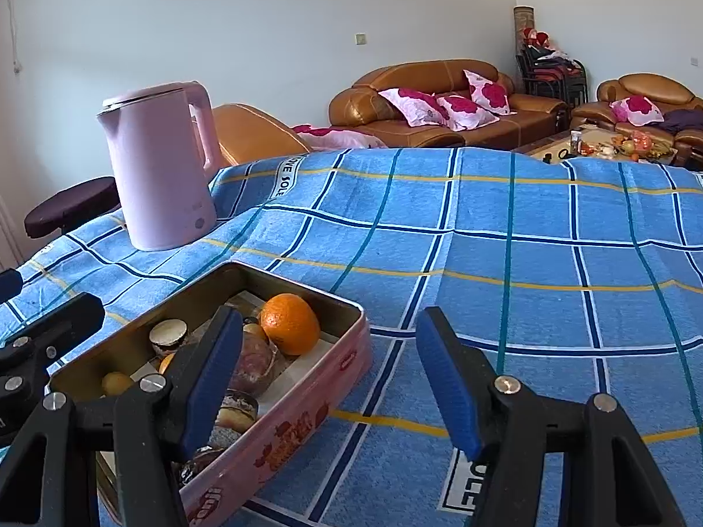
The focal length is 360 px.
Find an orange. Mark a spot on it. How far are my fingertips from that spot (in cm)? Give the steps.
Where the fingertips would meet: at (330, 318), depth ≈ 12.9 cm
Orange: at (289, 322), depth ≈ 23.7 cm
Ahead = object depth - fingertip depth = 23.7 - 12.9 = 10.8 cm
Right of the fingertips ≈ -2.7 cm
Down from the fingertips ≈ 3.3 cm
Total distance = sqrt(ahead^2 + right^2 + down^2) = sqrt(10.8^2 + (-2.7)^2 + 3.3^2) = 11.6 cm
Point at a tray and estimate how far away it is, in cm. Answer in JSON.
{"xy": [292, 413], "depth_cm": 17.3}
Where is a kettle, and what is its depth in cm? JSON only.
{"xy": [163, 175], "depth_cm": 42.5}
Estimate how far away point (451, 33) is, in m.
3.011
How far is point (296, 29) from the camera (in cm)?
232.9
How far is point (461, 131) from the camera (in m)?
2.239
